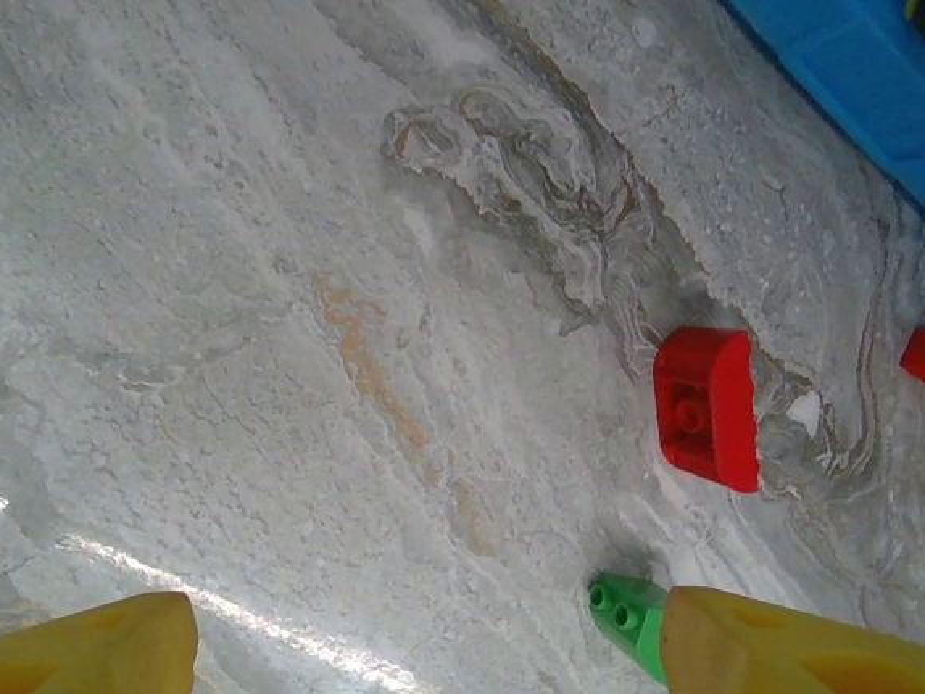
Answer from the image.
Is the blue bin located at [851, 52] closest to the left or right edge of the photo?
right
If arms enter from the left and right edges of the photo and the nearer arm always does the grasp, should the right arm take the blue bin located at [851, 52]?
yes
